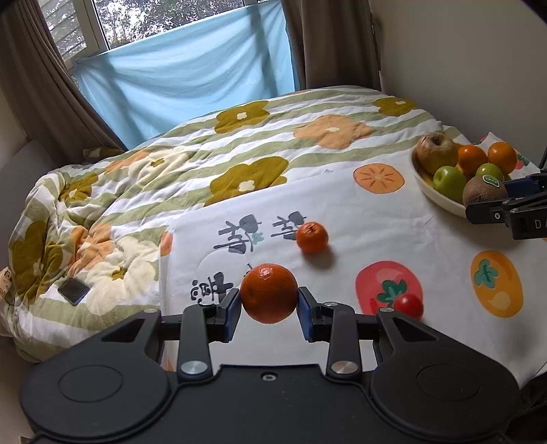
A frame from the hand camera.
- How far is the point at (x=466, y=318) from where the picture was taken? A rough figure will do. Reply in plain English.
- About 20 cm.
- How far is the orange tangerine at pixel (x=269, y=293) from where the picture was taken? A rough figure will do. Reply in plain English.
- Looks like 14 cm.
- How far does the printed cloth at pixel (x=342, y=212) lie from the point of view of this shot? A rough figure will do. Reply in plain English.
- I'd say 34 cm.
- Please compute the straight-line distance between the kiwi at pixel (x=484, y=191) and the orange tangerine at pixel (x=269, y=293). A rough figure will do. Reply in plain English.
- 20 cm or so.
- I'm trying to figure out how much farther back the cherry tomato at pixel (x=409, y=306) is than the kiwi at pixel (x=484, y=191). Any idea? A rough figure will do. Reply in plain English.
- The cherry tomato at pixel (x=409, y=306) is 6 cm farther back.
- At what distance from the camera does the dark phone at pixel (x=72, y=290) appear? A rough figure will do. Reply in plain English.
- The camera is 60 cm from the dark phone at pixel (x=72, y=290).
